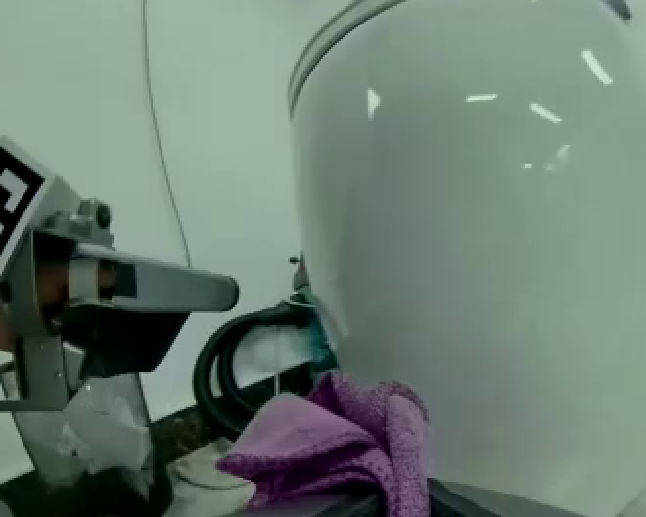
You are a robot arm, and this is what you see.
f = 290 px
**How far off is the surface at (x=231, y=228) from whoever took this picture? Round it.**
About 85 centimetres from the camera.

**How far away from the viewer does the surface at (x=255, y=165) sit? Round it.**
Roughly 97 centimetres.

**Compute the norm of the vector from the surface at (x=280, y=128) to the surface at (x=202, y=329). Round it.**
About 76 centimetres apart.

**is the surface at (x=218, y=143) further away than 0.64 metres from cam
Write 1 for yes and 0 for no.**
1

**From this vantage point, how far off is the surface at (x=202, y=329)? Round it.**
Around 69 centimetres.

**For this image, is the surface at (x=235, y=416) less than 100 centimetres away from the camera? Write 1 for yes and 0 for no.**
1

